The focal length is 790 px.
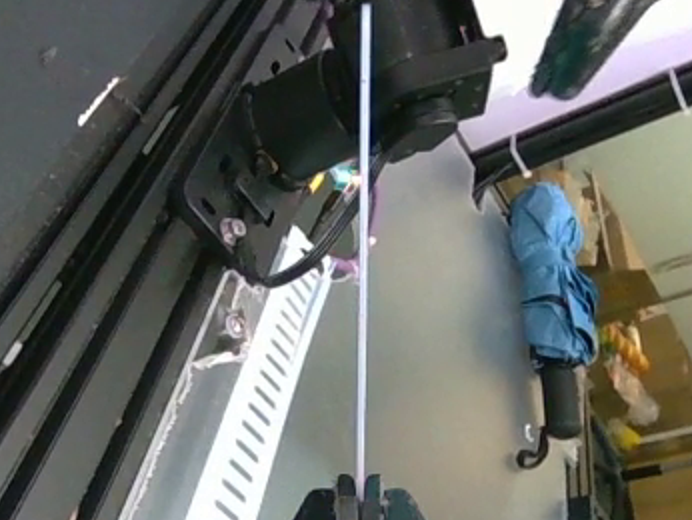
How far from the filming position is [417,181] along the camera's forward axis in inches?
26.23

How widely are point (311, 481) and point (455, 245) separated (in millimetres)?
329

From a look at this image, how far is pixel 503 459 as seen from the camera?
635 mm

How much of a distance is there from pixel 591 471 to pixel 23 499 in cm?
66.0

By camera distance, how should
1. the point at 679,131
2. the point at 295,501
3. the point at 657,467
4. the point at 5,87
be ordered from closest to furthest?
the point at 5,87, the point at 295,501, the point at 679,131, the point at 657,467

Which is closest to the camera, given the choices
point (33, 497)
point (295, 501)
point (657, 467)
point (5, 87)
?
point (33, 497)

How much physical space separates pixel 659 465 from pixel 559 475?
352.9cm

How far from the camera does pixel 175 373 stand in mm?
349

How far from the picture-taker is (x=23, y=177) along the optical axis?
316 millimetres

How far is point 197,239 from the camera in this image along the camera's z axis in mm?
394

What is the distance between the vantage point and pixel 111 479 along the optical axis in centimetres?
30.3

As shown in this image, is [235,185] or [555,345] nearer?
[235,185]

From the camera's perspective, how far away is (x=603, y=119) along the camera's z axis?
747 millimetres

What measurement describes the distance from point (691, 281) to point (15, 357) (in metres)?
3.717

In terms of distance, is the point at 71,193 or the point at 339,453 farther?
the point at 339,453

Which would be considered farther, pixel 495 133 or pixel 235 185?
pixel 495 133

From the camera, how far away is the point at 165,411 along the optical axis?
338mm

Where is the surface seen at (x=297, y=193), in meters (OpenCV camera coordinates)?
(-0.029, -0.040, 0.472)

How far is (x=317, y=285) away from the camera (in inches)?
18.58

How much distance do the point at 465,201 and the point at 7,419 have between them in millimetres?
539

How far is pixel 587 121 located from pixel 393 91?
43.9 centimetres

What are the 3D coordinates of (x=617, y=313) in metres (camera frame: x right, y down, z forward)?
(1.287, 0.252, 3.709)

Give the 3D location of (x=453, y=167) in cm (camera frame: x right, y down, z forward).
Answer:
(10.3, -8.9, 75.2)
